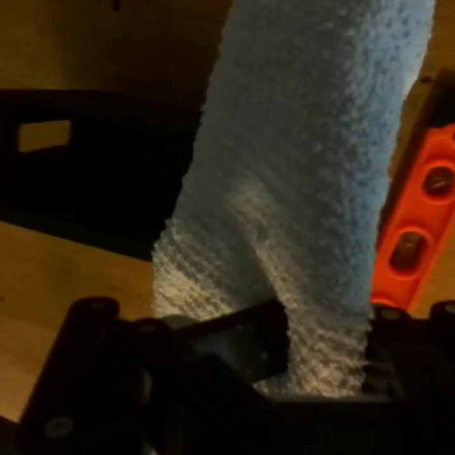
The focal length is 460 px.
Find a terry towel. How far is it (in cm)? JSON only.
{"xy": [293, 176], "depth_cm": 13.0}
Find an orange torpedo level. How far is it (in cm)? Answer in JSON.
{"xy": [430, 213], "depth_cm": 33.6}
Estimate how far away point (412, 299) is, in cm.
35.3
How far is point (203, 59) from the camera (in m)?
0.360
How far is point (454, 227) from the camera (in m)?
0.348
